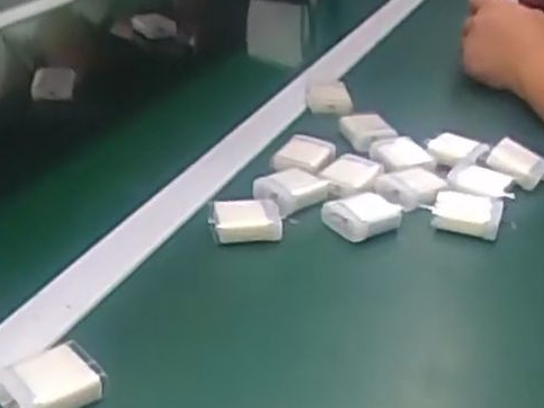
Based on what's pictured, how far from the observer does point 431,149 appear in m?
0.741

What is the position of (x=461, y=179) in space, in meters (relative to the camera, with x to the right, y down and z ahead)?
(0.157, -0.020, 0.689)

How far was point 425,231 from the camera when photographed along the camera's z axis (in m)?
0.640

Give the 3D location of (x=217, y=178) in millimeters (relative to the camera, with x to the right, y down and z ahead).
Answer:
(-47, -22, 708)

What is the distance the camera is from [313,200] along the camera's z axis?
0.646m

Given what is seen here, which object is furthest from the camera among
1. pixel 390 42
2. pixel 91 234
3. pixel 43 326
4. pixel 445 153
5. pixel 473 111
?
pixel 91 234

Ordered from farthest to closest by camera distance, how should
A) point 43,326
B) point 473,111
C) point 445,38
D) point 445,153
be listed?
1. point 445,38
2. point 473,111
3. point 445,153
4. point 43,326

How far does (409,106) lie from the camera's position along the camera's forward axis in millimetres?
1131

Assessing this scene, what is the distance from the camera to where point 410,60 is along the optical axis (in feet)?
3.663

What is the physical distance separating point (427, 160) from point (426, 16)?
0.509 metres

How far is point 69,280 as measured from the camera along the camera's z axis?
541mm

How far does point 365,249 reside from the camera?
62.7 cm

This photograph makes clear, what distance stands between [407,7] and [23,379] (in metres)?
0.933

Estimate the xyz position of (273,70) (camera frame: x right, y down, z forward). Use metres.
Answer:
(0.002, -0.353, 2.177)

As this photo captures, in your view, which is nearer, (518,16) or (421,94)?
(518,16)

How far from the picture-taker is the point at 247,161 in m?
0.719

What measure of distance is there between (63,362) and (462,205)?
1.122 ft

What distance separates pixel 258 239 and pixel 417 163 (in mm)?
185

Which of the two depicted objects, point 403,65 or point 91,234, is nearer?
point 403,65

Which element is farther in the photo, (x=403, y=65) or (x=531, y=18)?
(x=403, y=65)

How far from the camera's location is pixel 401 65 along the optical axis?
1.106m

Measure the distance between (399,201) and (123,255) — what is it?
23.5 cm

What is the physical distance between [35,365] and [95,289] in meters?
0.107
